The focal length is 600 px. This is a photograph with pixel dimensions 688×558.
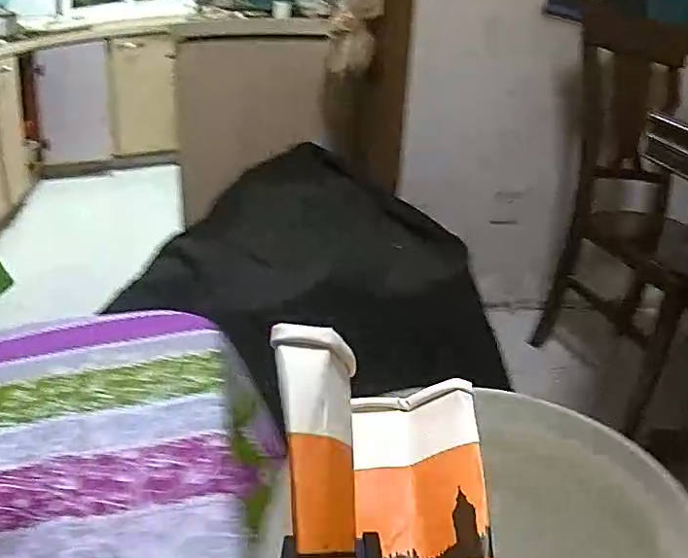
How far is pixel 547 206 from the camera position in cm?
165.6

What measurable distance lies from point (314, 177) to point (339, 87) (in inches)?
12.53

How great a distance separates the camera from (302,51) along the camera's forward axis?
1603 mm

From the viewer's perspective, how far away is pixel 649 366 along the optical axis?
1168mm

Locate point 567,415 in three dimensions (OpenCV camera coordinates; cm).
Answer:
(14.2, 8.2, 35.0)

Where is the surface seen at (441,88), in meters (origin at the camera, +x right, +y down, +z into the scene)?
(0.241, -0.489, 1.444)

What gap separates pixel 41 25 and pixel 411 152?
2.628 m

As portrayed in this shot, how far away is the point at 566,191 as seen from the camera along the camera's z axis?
5.401 feet

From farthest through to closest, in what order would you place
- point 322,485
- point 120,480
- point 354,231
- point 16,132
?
point 16,132 → point 354,231 → point 120,480 → point 322,485

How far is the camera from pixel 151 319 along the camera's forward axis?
553mm

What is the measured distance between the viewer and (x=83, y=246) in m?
2.180

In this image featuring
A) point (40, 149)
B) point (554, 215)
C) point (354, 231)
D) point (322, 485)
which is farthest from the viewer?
point (40, 149)

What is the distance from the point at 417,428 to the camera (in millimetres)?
142

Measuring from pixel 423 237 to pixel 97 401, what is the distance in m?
1.063

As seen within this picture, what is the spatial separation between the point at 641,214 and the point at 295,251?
93.7 cm

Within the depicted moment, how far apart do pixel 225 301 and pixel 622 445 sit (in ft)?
3.104

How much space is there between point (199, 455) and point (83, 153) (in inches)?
122.42

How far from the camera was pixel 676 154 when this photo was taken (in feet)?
2.345

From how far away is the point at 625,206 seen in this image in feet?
5.419

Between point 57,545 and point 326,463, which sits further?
point 57,545

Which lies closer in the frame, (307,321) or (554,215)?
(307,321)

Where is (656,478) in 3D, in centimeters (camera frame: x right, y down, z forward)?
(18.4, 10.8, 29.9)

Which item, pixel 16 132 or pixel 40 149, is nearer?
pixel 16 132
